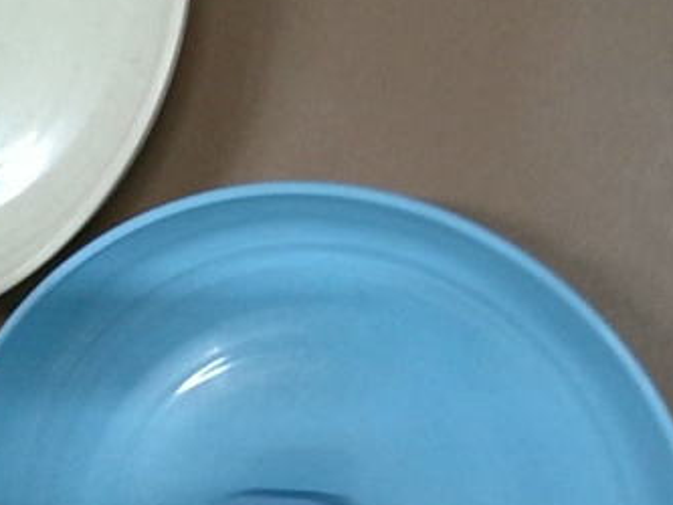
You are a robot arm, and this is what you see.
1. From the camera, how far is point (292,259)?
~8.0 in
2. How far does the camera sit from point (599,158)?
~7.9 in
3. Give me the depth of point (431,223).
~7.2 in
4. Find the distance between point (564,322) and the camera.
~7.1 in
5. Checking: how far is point (298,455) from my camera right now?
~8.2 in
6. Estimate the camera's range to point (249,15).
~8.8 in
7. Check whether the distance from the camera to point (526,182) is below 11 in.
yep
